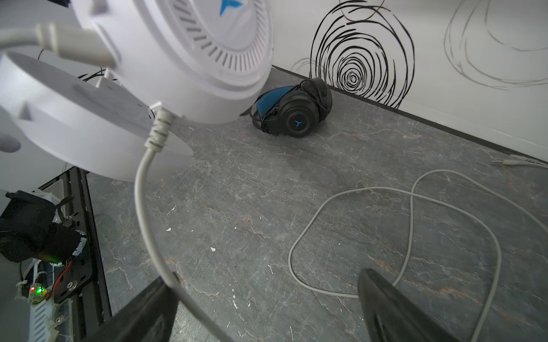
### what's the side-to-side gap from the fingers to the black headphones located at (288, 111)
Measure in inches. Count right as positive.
+2.0

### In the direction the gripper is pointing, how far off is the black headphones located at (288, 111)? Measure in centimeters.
37.9

